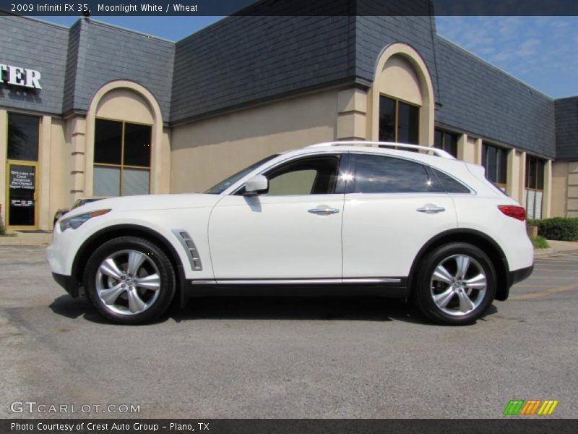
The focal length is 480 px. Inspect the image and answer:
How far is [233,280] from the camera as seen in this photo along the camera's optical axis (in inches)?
178

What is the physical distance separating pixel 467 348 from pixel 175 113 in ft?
53.7

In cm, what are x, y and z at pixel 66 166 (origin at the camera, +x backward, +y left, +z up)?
(-1761, 821, 186)

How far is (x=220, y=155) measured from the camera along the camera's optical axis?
1631 cm

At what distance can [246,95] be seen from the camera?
14859 mm

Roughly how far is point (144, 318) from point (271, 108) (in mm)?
10684

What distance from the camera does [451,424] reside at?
270 centimetres

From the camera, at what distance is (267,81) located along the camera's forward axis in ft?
46.3

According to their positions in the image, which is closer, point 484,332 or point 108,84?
point 484,332

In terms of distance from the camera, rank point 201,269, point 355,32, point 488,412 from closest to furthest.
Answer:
point 488,412 → point 201,269 → point 355,32

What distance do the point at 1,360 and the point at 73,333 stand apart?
29.9 inches

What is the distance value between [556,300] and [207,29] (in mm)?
14779

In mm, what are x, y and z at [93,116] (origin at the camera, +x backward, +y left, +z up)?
(-16906, 6933, 3550)

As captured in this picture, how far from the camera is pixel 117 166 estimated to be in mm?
17781

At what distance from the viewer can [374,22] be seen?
40.1 ft

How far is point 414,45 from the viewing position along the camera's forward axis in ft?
44.9

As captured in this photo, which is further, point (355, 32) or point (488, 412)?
point (355, 32)

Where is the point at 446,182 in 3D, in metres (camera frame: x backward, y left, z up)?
(-4.89, -1.61, 0.35)

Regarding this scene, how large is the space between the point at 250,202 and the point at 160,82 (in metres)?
15.5

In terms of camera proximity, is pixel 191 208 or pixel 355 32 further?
pixel 355 32

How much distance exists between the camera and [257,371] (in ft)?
11.3

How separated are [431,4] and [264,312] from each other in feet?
42.1

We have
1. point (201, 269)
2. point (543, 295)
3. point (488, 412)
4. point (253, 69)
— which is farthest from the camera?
point (253, 69)
